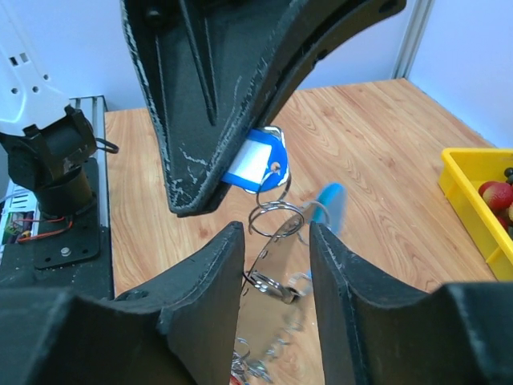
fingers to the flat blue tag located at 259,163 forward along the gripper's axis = 0.006 meters
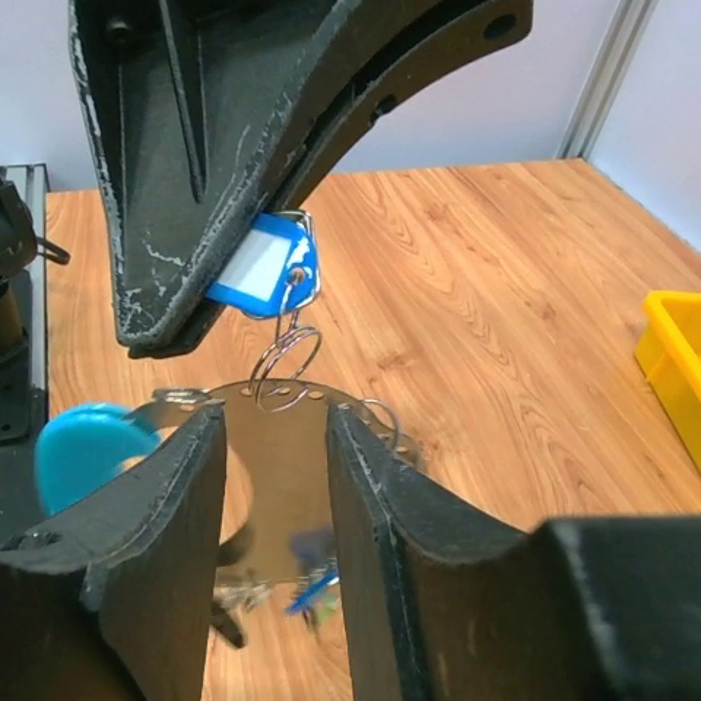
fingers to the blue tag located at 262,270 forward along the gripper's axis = 0.018 meters
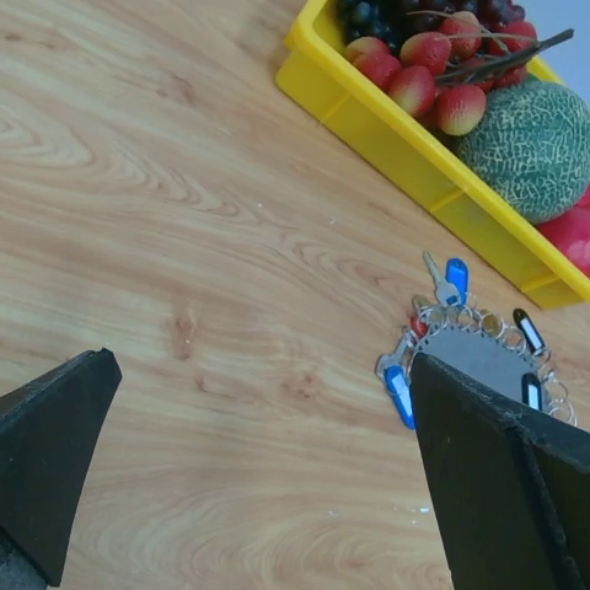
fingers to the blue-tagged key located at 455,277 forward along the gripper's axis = 0.227 meters
